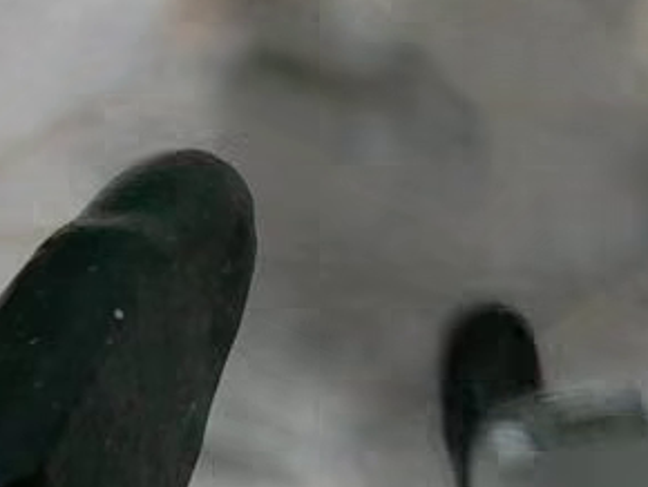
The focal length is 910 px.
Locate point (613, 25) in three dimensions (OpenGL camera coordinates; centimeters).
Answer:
(20.2, 15.1, -60.9)

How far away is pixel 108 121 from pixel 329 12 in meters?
0.165

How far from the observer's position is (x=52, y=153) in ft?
2.090

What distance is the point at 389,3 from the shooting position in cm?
62.1

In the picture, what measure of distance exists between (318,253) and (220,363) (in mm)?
521

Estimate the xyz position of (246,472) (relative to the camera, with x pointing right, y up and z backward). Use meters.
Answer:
(-0.046, -0.145, -0.623)

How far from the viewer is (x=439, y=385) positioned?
2.018ft

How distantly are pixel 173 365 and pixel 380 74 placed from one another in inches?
21.88

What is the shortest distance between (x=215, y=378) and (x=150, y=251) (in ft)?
0.079

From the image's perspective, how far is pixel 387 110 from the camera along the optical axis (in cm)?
61.9

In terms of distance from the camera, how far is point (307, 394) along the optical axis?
619 millimetres

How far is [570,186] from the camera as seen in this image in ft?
2.000

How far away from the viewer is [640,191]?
606 mm

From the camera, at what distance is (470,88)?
61.5cm

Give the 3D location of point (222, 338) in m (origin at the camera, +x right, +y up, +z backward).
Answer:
(-0.010, -0.009, -0.097)

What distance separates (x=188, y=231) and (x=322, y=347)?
1.765 ft

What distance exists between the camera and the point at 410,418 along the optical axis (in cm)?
61.5

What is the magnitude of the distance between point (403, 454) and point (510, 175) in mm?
197
